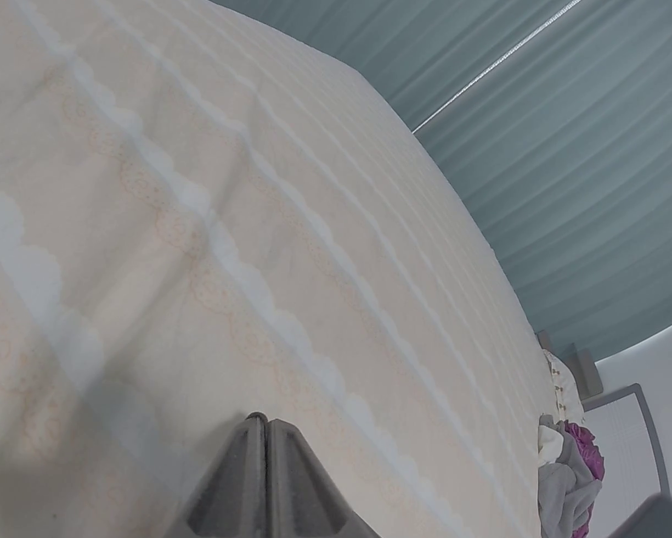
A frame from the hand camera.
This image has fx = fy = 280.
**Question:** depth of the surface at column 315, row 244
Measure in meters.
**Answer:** 0.180 meters.

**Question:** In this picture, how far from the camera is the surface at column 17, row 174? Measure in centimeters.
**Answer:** 6.1 centimeters.

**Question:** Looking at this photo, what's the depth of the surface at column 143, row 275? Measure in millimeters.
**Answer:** 88 millimeters.

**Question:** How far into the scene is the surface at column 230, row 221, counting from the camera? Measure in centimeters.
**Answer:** 13.5 centimeters.

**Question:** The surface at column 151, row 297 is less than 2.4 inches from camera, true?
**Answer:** No.

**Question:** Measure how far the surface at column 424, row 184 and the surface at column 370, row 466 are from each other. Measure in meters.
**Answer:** 0.567 meters.

